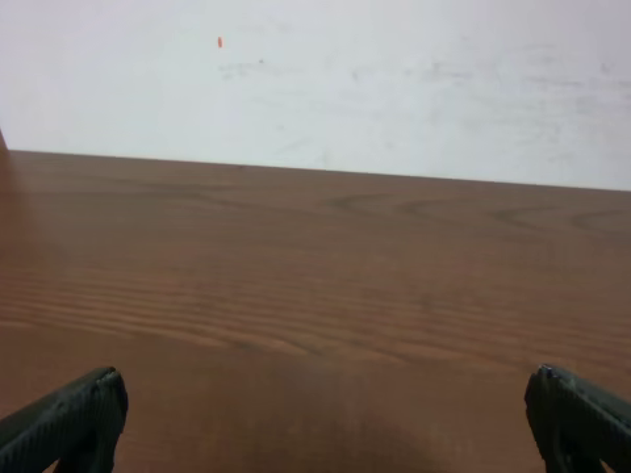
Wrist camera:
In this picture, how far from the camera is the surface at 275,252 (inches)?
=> 17.0
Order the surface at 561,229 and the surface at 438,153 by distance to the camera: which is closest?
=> surface at 561,229
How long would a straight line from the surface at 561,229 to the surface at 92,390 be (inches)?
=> 20.4
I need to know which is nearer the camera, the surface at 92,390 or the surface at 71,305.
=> surface at 92,390
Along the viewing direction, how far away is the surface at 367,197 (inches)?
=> 21.2
